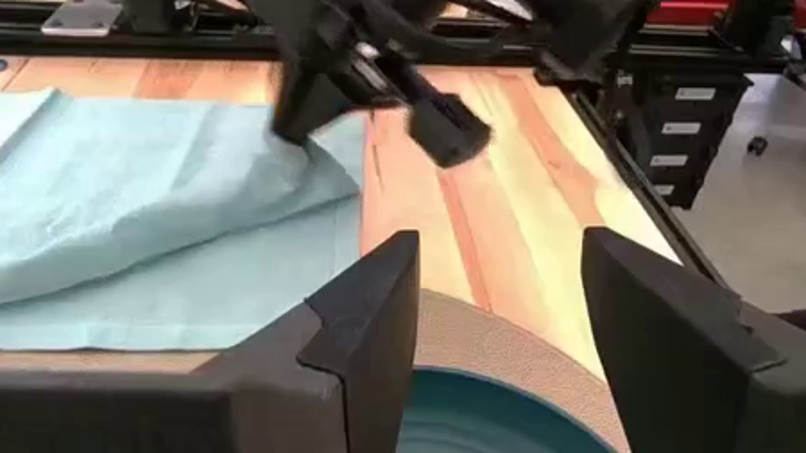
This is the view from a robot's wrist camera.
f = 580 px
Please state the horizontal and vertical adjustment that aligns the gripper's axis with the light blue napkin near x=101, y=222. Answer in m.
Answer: 0.204 m to the left, then 0.087 m down
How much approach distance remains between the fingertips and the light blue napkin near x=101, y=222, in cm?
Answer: approximately 19.0 cm
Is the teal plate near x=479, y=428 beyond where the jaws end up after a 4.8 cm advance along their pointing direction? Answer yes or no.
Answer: yes
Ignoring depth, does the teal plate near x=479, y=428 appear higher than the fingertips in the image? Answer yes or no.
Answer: no
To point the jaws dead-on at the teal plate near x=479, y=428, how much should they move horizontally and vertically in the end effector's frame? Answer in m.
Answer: 0.001 m to the right, then 0.131 m down
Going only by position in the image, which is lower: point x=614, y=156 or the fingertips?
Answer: the fingertips
